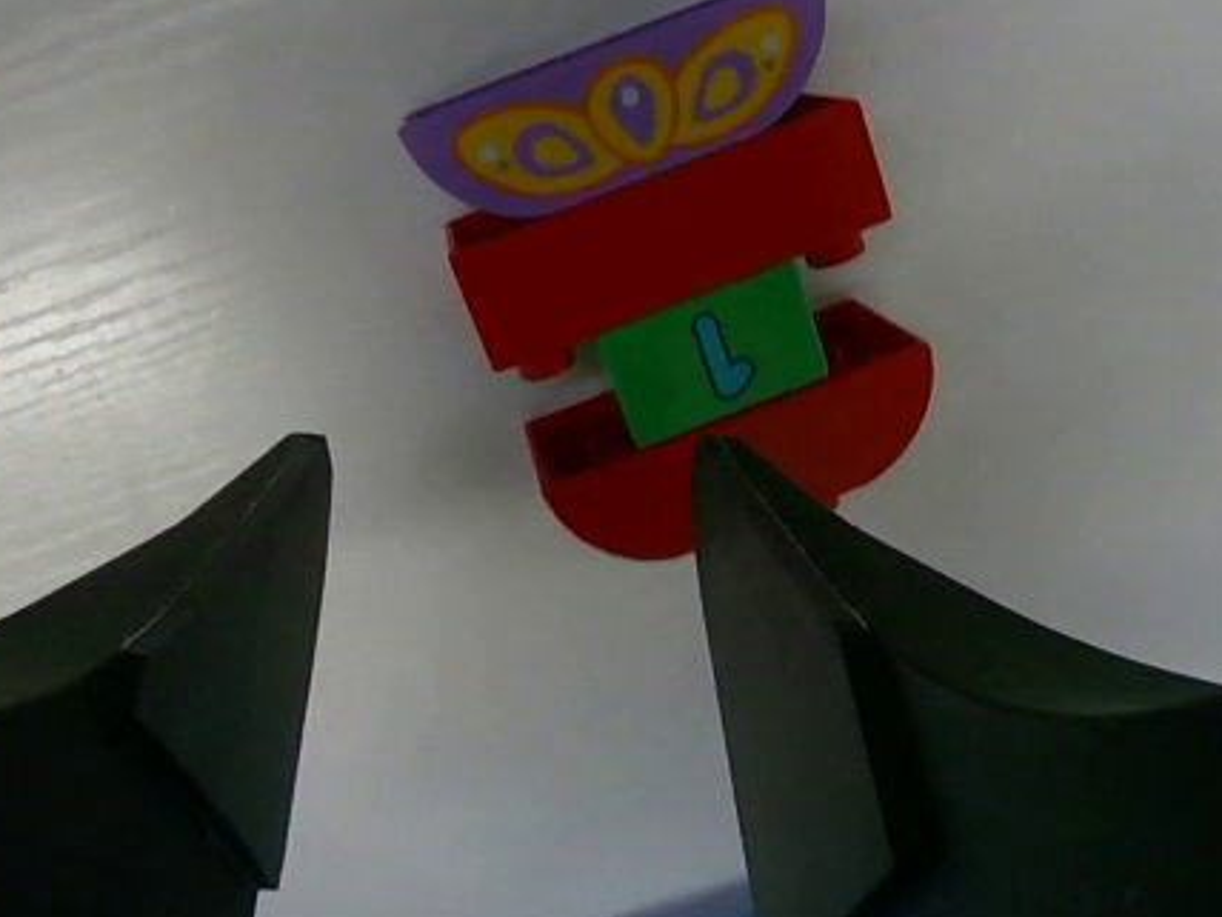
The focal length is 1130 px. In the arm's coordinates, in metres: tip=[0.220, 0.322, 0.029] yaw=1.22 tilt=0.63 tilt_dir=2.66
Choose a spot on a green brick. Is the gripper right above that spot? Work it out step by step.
Green brick: at (740, 347)
Where the gripper would land: (484, 369)
Gap right in the picture ≈ 0.037 m
Gap up in the picture ≈ 0.012 m
Picture right, in the arm's axes = (cos(yaw), sin(yaw)) = (cos(1.22), sin(1.22)) = (0.344, 0.939)
Picture up, in the arm's axes = (-sin(yaw), cos(yaw)) = (-0.939, 0.344)
Move = gap right × picture right + gap up × picture up = 0.037 × (0.344, 0.939) + 0.012 × (-0.939, 0.344) = (0.001, 0.039) m
Target = tip + move = (0.220, 0.322) + (0.001, 0.039) = (0.221, 0.361) m
Length of the move = √(0.001² + 0.039²) = 0.039 m
Lined up (within 0.02 m)? 0.039 ≥ 0.02, so no
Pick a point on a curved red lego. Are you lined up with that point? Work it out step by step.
Curved red lego: at (835, 432)
Where the gripper would land: (484, 369)
Gap right in the picture ≈ 0.052 m
Gap up in the picture ≈ -0.002 m
Picture right, in the arm's axes = (cos(yaw), sin(yaw)) = (cos(1.22), sin(1.22)) = (0.344, 0.939)
Picture up, in the arm's axes = (-sin(yaw), cos(yaw)) = (-0.939, 0.344)
Move = gap right × picture right + gap up × picture up = 0.052 × (0.344, 0.939) + (-0.002) × (-0.939, 0.344) = (0.020, 0.048) m
Target = tip + move = (0.220, 0.322) + (0.020, 0.048) = (0.240, 0.370) m
Length of the move = √(0.020² + 0.048²) = 0.052 m
Lined up (within 0.02 m)? 0.052 ≥ 0.02, so no
